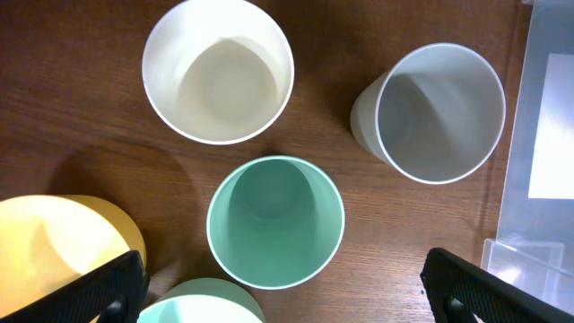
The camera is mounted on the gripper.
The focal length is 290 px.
The width across the green cup at (275, 215) works out to seventy-six millimetres.
From the lens, the white cup at (218, 71) is about two hundred twenty-eight millimetres away.
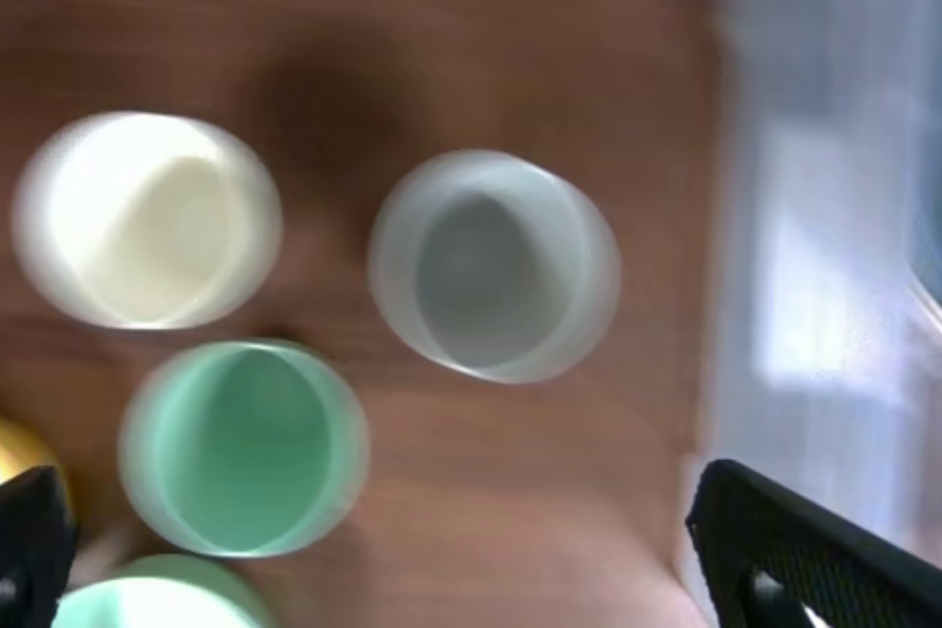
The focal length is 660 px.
From the lens, the green cup at (242, 436) is about three hundred eleven millimetres away.
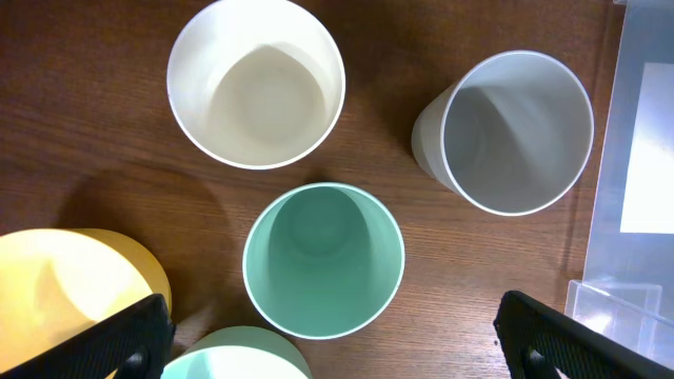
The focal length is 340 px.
From the lens, the white cup at (256, 82) is about two hundred twenty-seven millimetres away.
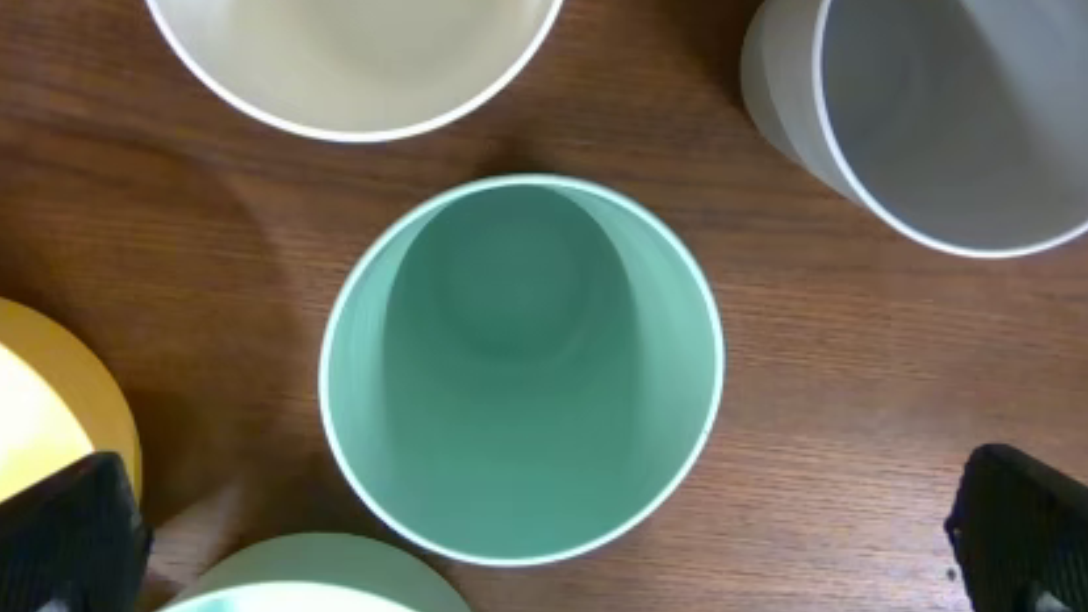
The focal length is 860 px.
From the lens, the white cup at (971, 48) is about two hundred twenty-five millimetres away.
